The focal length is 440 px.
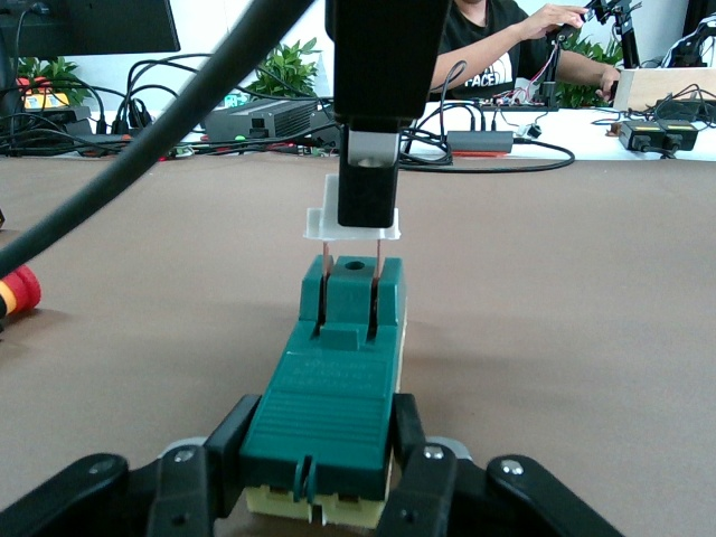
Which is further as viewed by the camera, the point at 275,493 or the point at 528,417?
the point at 528,417

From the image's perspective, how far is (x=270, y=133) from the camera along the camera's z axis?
69.0 centimetres

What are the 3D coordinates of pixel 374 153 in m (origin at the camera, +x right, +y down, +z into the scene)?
(0.005, -0.044, 0.158)

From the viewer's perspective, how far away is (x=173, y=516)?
8.6 cm

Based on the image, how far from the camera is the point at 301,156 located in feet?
2.052

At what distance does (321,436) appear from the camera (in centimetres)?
13.1

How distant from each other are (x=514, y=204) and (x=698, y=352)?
0.233 m

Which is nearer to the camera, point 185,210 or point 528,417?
point 528,417

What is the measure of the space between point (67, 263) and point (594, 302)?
359 millimetres

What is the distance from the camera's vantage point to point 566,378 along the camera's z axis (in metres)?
0.193

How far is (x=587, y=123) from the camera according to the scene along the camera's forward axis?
90.7 cm

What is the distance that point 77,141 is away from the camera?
695 millimetres

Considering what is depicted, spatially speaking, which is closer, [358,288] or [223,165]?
[358,288]

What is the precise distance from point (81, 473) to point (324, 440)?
6.3 centimetres

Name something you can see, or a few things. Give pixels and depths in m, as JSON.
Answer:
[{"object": "load switch", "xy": [336, 380], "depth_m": 0.151}]

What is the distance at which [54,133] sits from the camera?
720 millimetres

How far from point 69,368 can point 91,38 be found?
2.525ft

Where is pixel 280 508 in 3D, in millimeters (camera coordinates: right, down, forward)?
(-25, 73, 134)
